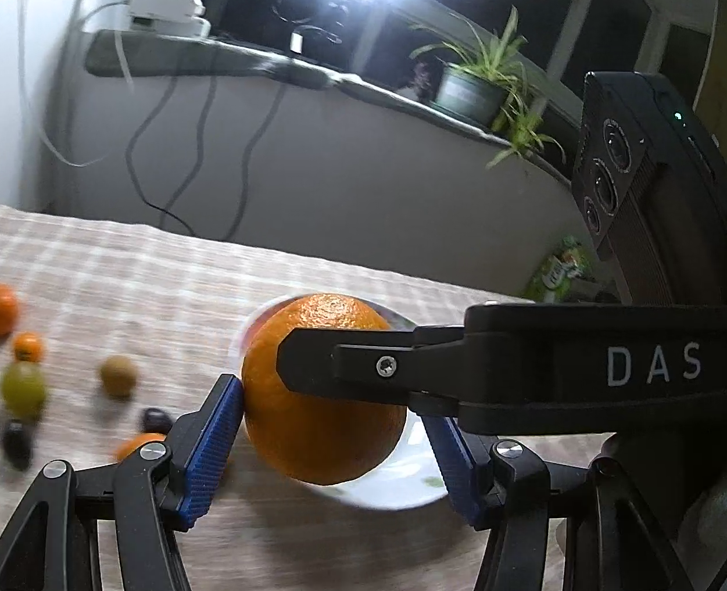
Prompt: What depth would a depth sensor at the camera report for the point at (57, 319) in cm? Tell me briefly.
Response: It's roughly 18.8 centimetres from the lens.

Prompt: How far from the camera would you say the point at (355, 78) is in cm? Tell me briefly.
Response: I'd say 53.1 centimetres.

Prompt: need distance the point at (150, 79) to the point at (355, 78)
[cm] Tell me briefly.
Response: Roughly 33.8 centimetres.

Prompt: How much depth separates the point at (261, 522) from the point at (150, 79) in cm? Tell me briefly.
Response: It's 24.6 centimetres deeper.

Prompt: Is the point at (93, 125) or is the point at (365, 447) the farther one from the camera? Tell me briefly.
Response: I think the point at (93, 125).

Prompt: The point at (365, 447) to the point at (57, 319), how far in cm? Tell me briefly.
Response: It's about 23.4 centimetres.

